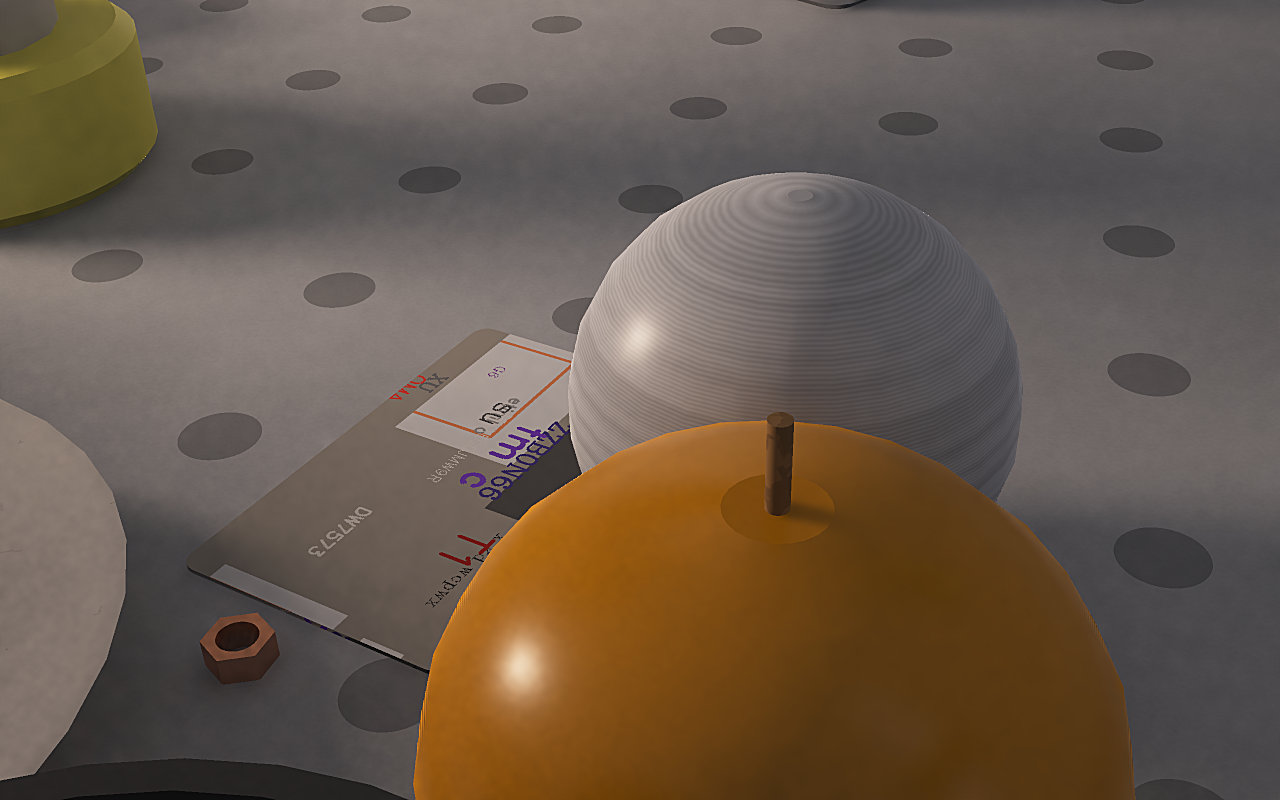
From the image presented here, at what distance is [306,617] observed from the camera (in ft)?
0.762

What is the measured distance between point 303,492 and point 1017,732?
159mm

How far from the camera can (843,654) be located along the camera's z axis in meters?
0.129

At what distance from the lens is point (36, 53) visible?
13.62 inches

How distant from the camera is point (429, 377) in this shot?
0.289 m

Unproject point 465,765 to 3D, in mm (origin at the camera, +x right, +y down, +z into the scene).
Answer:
(-16, 34, 139)

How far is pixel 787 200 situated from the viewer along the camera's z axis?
0.202 metres

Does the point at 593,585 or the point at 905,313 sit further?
the point at 905,313

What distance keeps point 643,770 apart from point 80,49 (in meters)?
0.280

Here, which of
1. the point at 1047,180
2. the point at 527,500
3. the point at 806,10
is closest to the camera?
the point at 527,500

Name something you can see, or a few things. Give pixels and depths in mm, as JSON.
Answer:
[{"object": "nut", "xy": [235, 638], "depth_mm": 227}]

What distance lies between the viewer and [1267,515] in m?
0.249

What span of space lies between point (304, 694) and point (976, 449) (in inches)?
4.08

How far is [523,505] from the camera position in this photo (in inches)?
10.03

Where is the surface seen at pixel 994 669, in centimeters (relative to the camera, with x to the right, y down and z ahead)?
(3.1, 2.4, 13.2)

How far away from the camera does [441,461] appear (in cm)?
26.6

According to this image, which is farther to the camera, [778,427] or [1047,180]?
[1047,180]

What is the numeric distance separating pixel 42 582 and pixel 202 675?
27mm
